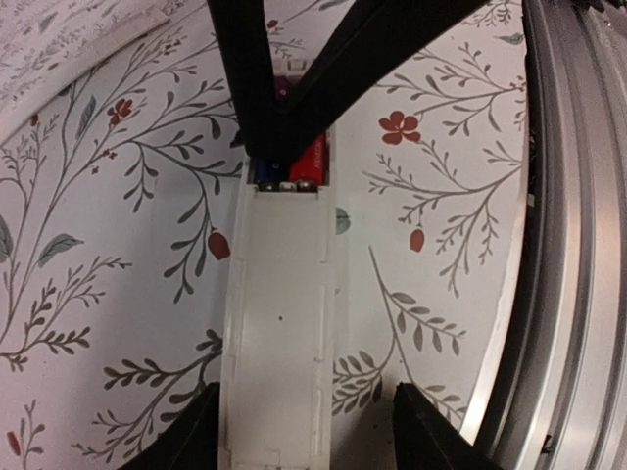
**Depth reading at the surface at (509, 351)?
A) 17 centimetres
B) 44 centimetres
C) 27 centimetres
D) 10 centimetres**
D

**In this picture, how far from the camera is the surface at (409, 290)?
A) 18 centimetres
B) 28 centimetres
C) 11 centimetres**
C

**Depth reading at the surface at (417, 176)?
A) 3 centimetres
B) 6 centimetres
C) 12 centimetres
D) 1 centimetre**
C

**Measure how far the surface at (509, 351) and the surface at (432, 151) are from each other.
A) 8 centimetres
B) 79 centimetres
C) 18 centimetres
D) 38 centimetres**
A

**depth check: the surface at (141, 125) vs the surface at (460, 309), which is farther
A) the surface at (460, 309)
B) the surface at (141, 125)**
B

